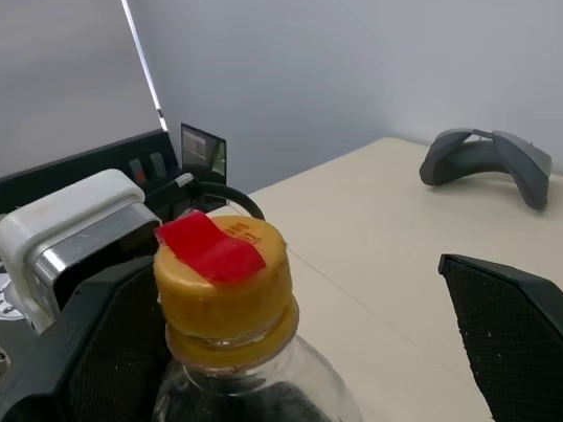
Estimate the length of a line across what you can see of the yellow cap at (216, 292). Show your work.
Physical size ~ 2.6 cm
Edge pixels: (162, 302), (290, 279)
Size in pixels = sqrt((290 - 162)**2 + (302 - 279)**2) = 130 px
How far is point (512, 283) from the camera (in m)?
0.07
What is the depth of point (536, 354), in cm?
6.8
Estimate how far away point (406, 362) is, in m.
0.36
